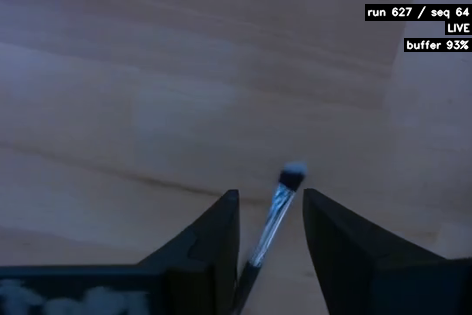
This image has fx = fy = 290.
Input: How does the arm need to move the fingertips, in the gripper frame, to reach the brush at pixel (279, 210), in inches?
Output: right by 0.2, down by 0.8 and forward by 1.1
